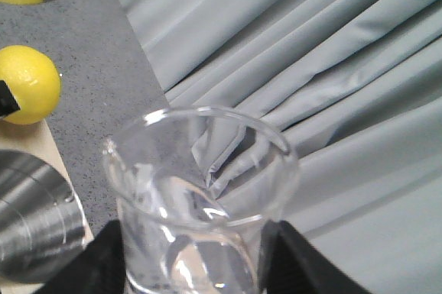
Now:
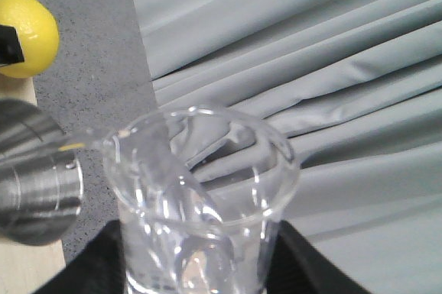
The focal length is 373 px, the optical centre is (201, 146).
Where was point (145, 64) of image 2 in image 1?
[154, 79]
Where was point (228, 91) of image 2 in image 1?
[239, 84]
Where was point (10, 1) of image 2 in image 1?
[5, 54]
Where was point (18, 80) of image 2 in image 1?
[32, 125]
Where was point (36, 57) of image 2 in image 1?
[41, 101]
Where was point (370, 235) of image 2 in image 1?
[420, 195]
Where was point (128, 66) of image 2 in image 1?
[137, 85]
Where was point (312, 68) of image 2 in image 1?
[318, 40]
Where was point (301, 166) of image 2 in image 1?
[331, 141]
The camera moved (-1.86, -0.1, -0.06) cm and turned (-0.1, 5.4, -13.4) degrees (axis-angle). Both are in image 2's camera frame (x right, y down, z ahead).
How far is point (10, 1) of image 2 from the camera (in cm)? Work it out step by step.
Same point in image 1: (5, 54)
Lens distortion: small
Without the rotation = (5, 54) rotated by (0.1, -5.4, 13.4) degrees = (-13, -1)
Shift in x = -13 - 10 = -23 px
Pixels from centre = -13 - 201 = -214 px
Depth = (focal length · move right - pixels from centre · move ahead) / shift = (373 · (-1.86) - (-214) · (-0.06)) / (-23) = (-693.78 - 12.84) / (-23) = -706.62 / (-23) = 30.7 cm
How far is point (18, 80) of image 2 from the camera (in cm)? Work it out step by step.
Same point in image 1: (32, 125)
Lens distortion: small
Without the rotation = (32, 125) rotated by (0.1, -5.4, 13.4) degrees = (-2, 79)
Shift in x = -2 - 18 = -20 px
Pixels from centre = -2 - 201 = -203 px
Depth = (focal length · move right - pixels from centre · move ahead) / shift = (373 · (-1.86) - (-203) · (-0.06)) / (-20) = (-693.78 - 12.18) / (-20) = -705.96 / (-20) = 35.3 cm
